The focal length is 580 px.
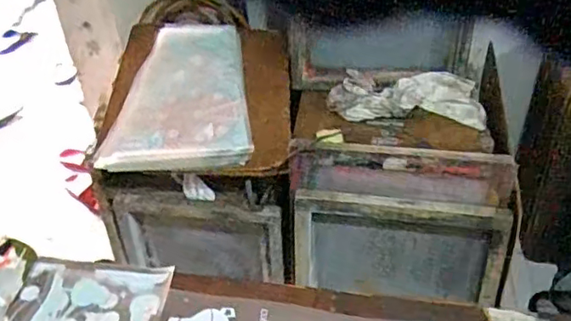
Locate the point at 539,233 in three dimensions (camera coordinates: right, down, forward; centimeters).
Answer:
(81.3, 23.6, 185.7)

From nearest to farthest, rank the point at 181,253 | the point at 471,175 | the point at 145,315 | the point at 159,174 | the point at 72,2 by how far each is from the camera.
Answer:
the point at 145,315
the point at 471,175
the point at 159,174
the point at 181,253
the point at 72,2

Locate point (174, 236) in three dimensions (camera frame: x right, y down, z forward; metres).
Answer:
(-0.287, 0.197, 1.499)

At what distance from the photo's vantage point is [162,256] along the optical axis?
59.99 inches

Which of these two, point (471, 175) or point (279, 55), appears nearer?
point (471, 175)

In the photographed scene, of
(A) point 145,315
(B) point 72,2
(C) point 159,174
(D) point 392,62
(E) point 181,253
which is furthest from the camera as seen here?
(B) point 72,2

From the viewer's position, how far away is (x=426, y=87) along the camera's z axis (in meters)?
1.531

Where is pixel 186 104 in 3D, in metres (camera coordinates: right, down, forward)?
(-0.249, -0.142, 1.454)

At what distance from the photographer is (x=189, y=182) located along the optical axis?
4.575 feet

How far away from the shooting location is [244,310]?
0.837 meters

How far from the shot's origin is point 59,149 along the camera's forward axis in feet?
8.158

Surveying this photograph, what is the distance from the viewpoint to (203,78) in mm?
1512

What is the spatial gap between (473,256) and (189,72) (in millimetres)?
855

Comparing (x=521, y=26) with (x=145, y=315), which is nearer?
(x=145, y=315)

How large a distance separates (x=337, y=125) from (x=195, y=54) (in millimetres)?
443

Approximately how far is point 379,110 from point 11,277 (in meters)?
0.948

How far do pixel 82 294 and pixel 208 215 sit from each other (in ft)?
1.910

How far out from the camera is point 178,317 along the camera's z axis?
2.750 feet

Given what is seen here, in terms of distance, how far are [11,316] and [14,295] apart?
0.103 feet

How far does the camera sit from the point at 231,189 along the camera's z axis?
4.559 ft

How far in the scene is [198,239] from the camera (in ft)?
4.896

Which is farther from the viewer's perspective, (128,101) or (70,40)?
(70,40)

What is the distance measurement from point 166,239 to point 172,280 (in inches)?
25.64
